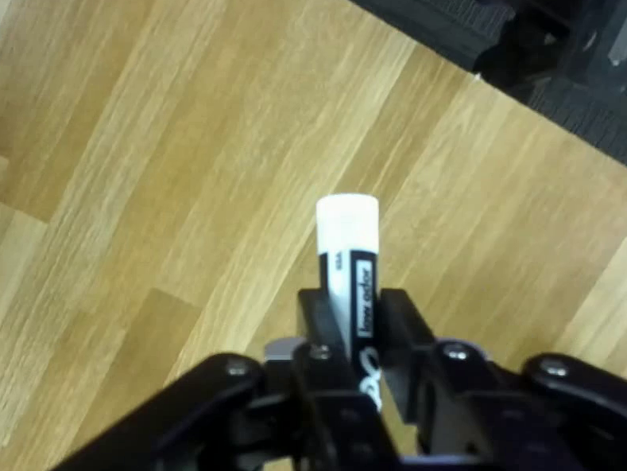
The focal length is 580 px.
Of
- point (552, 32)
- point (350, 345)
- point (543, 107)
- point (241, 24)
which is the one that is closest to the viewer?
point (350, 345)

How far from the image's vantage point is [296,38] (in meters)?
0.258

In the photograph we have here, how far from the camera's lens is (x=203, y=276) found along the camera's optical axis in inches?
10.59

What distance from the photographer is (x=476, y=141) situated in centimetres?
27.9

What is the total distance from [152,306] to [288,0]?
0.150 m

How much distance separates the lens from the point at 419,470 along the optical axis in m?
0.094

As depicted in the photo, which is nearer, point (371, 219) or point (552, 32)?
point (371, 219)

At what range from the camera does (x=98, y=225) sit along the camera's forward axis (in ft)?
0.846

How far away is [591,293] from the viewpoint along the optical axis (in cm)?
30.0

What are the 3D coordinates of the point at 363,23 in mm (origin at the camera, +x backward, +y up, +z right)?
(-262, 92, 21)

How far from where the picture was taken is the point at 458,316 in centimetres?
29.1

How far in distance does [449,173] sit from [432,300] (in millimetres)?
61

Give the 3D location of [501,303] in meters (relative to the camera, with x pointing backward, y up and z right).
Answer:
(-0.293, -0.033, 0.090)

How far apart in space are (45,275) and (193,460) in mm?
191

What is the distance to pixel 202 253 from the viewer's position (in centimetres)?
26.7

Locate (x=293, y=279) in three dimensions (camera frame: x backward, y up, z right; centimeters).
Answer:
(-27.6, -2.1, -1.0)

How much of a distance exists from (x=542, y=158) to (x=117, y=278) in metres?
0.205

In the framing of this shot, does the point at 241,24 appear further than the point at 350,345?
Yes

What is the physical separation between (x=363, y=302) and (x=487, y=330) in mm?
147

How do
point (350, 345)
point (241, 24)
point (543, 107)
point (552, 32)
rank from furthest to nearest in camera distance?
1. point (543, 107)
2. point (552, 32)
3. point (241, 24)
4. point (350, 345)

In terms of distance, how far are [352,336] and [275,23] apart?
0.154m

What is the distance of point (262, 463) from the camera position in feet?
0.403

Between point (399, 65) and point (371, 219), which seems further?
point (399, 65)
